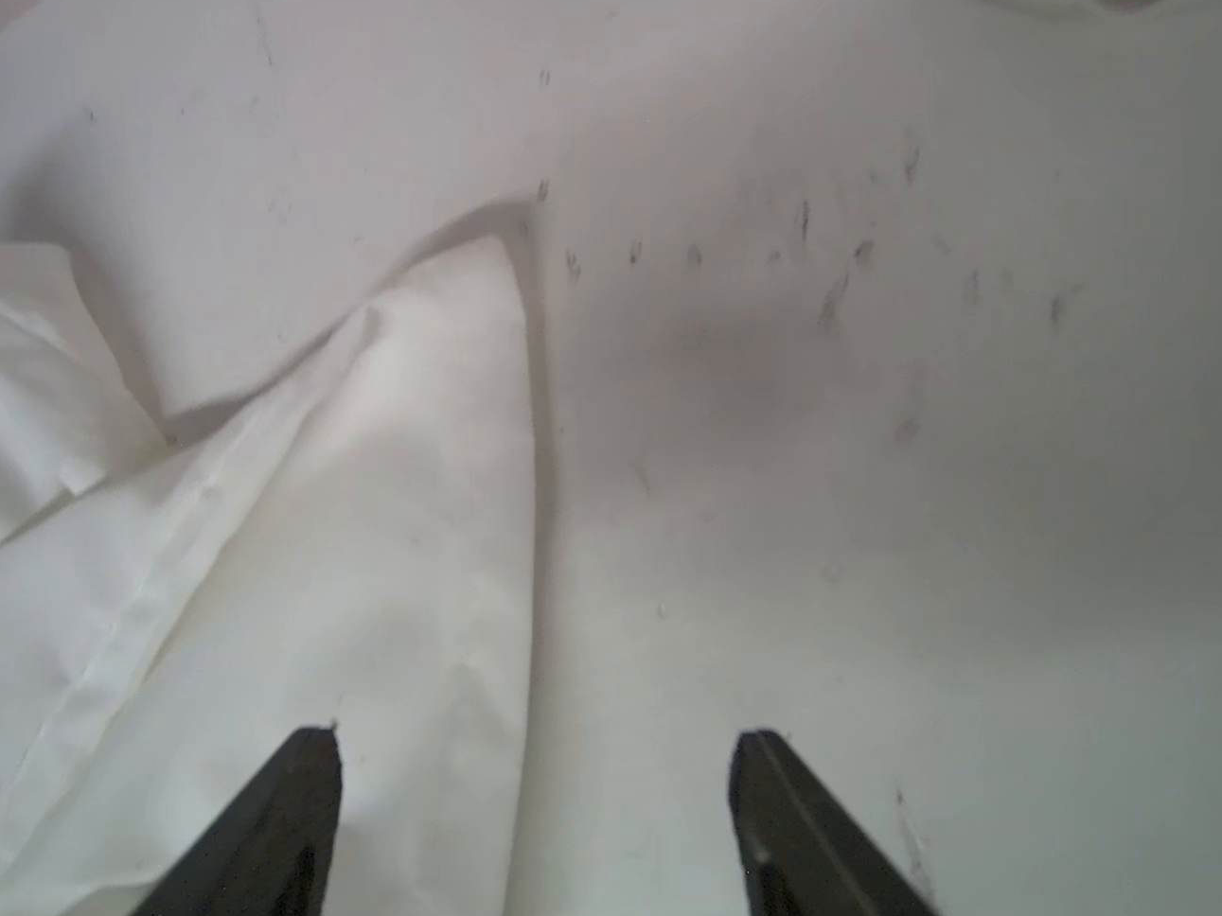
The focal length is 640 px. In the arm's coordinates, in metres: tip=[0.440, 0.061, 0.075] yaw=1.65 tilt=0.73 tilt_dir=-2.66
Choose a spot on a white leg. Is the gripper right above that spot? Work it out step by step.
White leg: pixel (309, 523)
Going straight down, the gripper lands at: (624, 671)
Error right in the picture ~ -0.087 m
Error up in the picture ~ 0.033 m
Picture right, in the arm's axes = (cos(yaw), sin(yaw)) = (cos(1.65), sin(1.65)) = (-0.079, 0.997)
Picture up, in the arm's axes = (-sin(yaw), cos(yaw)) = (-0.997, -0.079)
Move = error right * picture right + error up * picture up = -0.087 * (-0.079, 0.997) + 0.033 * (-0.997, -0.079) = (-0.026, -0.089) m
Goal = tip + move = (0.440, 0.061) + (-0.026, -0.089) = (0.414, -0.028) m
Distance to move = sqrt((-0.026)**2 + (-0.089)**2) = 0.093 m
Lined up (within 0.02 m)? 0.093 >= 0.02, so no
